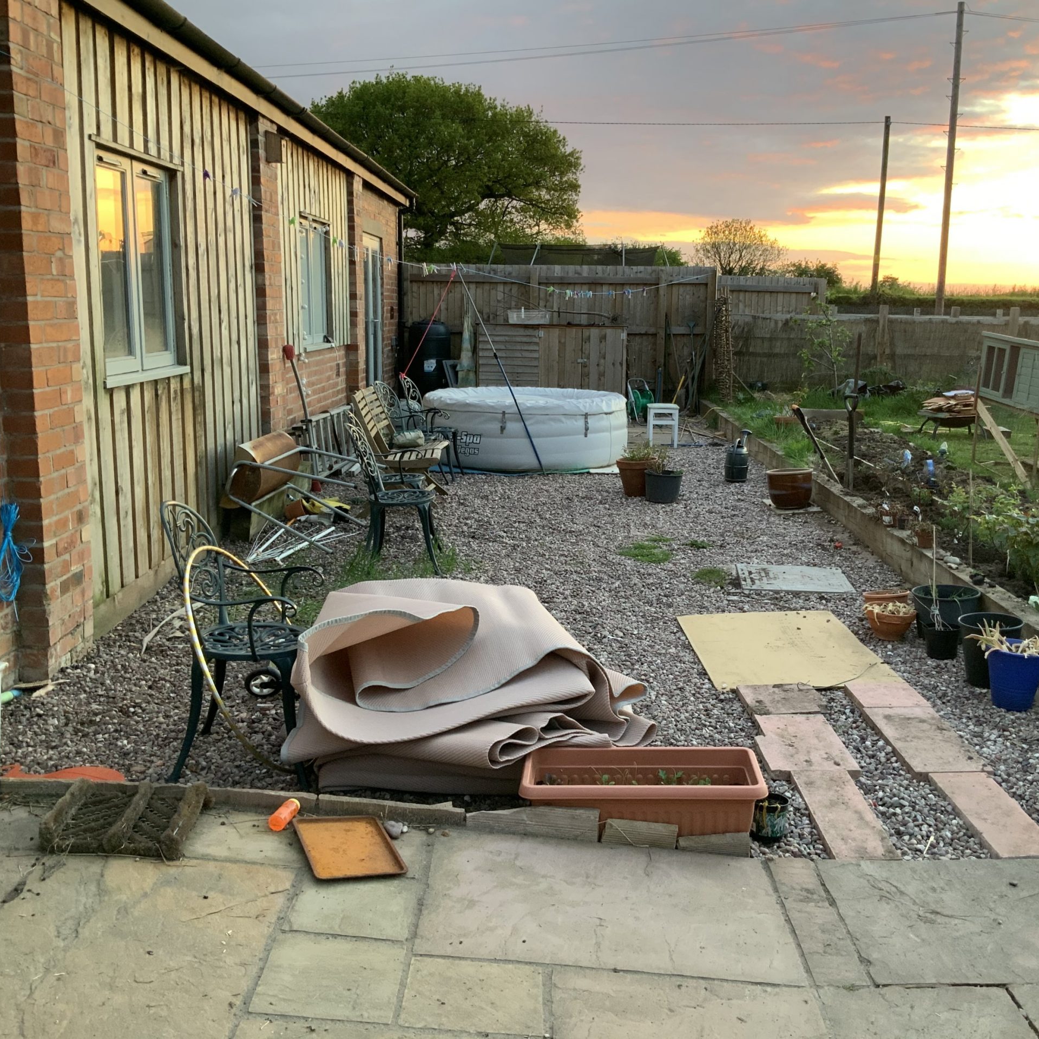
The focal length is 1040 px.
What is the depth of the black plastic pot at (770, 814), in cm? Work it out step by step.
Edges: (770, 792), (770, 843)
Real size: about 16.0 cm
Size in pixels = 843 - 792 = 51 px
Distance = focal length * real size / size in pixels = 1040 * 16.0 / 51 = 326.3 cm
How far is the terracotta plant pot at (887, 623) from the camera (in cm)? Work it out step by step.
Edges: (865, 613), (916, 613)
Real size: about 26.2 cm
Size in pixels = 916 - 865 = 51 px
Distance = focal length * real size / size in pixels = 1040 * 26.2 / 51 = 534.3 cm
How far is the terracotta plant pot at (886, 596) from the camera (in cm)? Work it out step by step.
Edges: (862, 596), (910, 595)
Real size: about 26.4 cm
Size in pixels = sqrt((910 - 862)^2 + (596 - 595)^2) = 48 px
Distance = focal length * real size / size in pixels = 1040 * 26.4 / 48 = 572.0 cm
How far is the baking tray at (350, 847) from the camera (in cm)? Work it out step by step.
Edges: (293, 821), (406, 870)
Real size: about 34.3 cm
Size in pixels = sqrt((406 - 293)^2 + (870 - 821)^2) = 123 px
Distance = focal length * real size / size in pixels = 1040 * 34.3 / 123 = 290.0 cm
